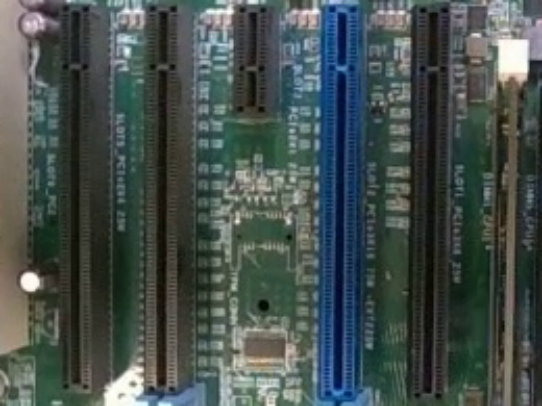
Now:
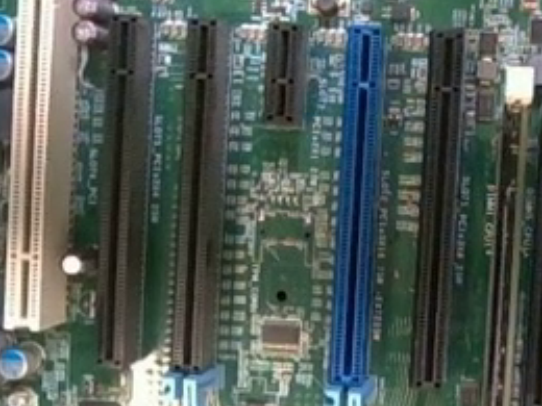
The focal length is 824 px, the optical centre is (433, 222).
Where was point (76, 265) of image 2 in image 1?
[34, 282]
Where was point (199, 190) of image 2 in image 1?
[166, 193]
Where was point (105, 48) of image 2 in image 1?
[57, 42]
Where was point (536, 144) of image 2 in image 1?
[535, 126]
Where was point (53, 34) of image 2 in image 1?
out of view
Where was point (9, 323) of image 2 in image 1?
out of view
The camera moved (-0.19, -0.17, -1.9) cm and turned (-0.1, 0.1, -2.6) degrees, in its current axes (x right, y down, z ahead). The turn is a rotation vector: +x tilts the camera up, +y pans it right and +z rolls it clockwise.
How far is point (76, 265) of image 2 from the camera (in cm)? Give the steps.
In image 1: (34, 282)
Lens distortion: small
Corrected for the turn = (34, 282) rotated by (0.1, -0.1, 2.6) degrees = (30, 262)
Disparity in x = 30 − 76 = -46 px
Pixels from centre = 30 − 433 = -403 px
Depth = (focal length × move right − pixels from centre × move ahead) ÷ disparity = (824 × (-0.19) − (-403) × (-1.9)) ÷ (-46) = (-156.56 − 765.7) ÷ (-46) = -922.26 ÷ (-46) = 20.0 cm
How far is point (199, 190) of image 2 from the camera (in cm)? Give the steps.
In image 1: (166, 193)
Lens distortion: small
Corrected for the turn = (166, 193) rotated by (0.1, -0.1, 2.6) degrees = (166, 179)
Disparity in x = 166 − 199 = -33 px
Pixels from centre = 166 − 433 = -267 px
Depth = (focal length × move right − pixels from centre × move ahead) ÷ disparity = (824 × (-0.19) − (-267) × (-1.9)) ÷ (-33) = (-156.56 − 507.3) ÷ (-33) = -663.86 ÷ (-33) = 20.1 cm
